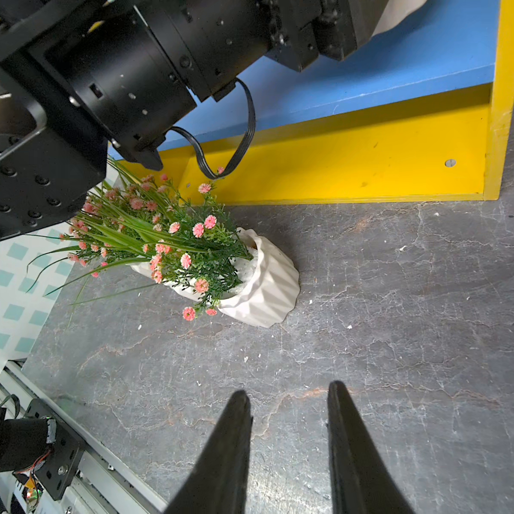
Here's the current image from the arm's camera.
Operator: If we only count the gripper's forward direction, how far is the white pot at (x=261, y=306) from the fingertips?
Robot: 183 mm
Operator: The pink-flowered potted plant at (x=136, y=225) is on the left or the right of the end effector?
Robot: left
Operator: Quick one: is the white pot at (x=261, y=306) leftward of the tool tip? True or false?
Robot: true
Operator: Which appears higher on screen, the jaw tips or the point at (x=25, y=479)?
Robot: the jaw tips
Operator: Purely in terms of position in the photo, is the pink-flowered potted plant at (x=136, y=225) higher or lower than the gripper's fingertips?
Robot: higher
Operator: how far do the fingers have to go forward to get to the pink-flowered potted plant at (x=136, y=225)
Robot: 190 mm
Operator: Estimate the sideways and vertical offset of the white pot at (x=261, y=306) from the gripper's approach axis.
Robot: 23 mm left and 97 mm down
